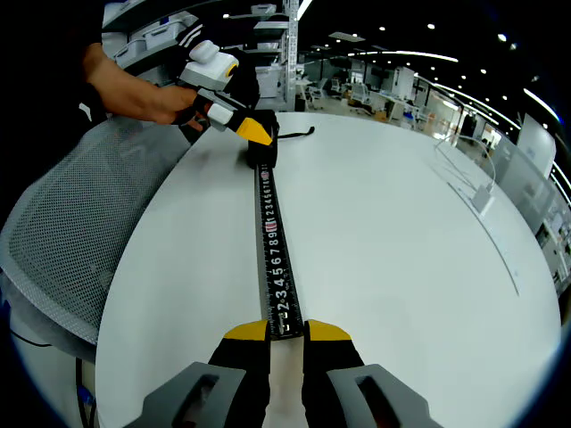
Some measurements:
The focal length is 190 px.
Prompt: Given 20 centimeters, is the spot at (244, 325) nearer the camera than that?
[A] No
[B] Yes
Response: [B]

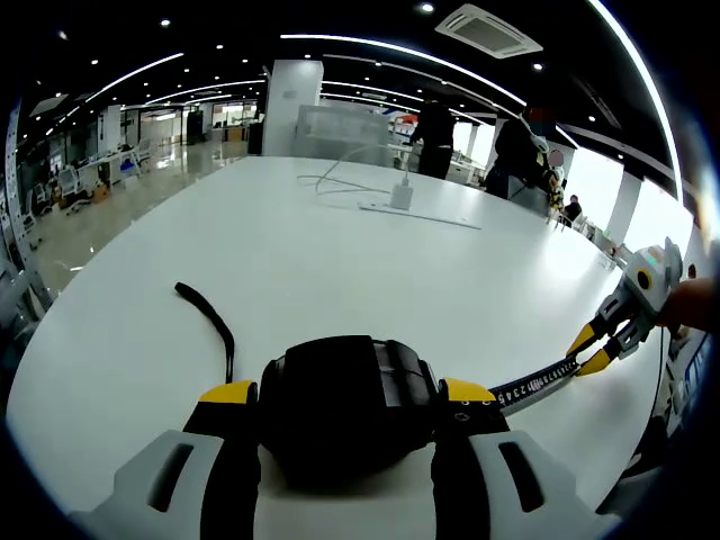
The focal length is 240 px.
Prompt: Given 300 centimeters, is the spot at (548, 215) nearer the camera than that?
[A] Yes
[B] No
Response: [A]

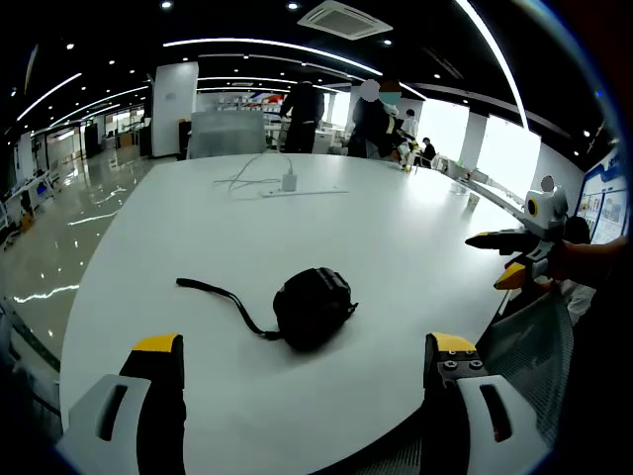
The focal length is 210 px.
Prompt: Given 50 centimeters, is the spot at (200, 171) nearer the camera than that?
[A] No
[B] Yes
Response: [A]

